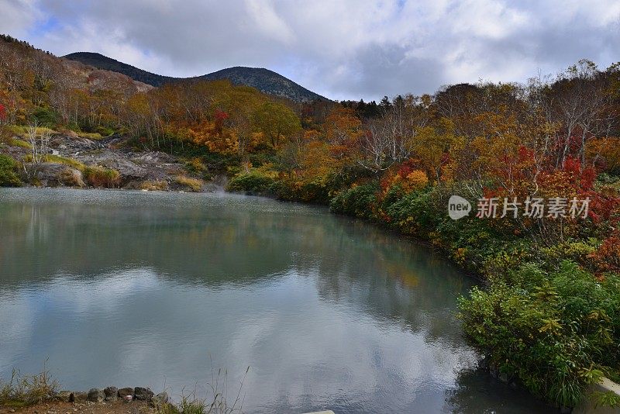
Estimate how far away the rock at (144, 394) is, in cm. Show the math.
Edges: (133, 392), (153, 395)
Real span ≈ 19.7 cm
Apparent span = sqrt((153 - 133)^2 + (395 - 392)^2) = 20 px
Focal length ≈ 400 px
Depth = focal length * real span / apparent span = 400 * 19.7 / 20 = 394.0 cm
